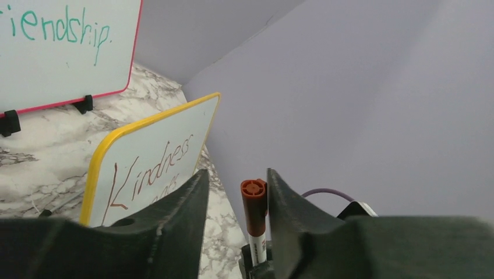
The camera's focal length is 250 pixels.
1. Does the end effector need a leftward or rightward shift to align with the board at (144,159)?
That's left.
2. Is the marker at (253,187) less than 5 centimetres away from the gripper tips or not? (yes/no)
Yes.
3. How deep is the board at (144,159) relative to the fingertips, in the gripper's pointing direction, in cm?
Still 7.8 centimetres.
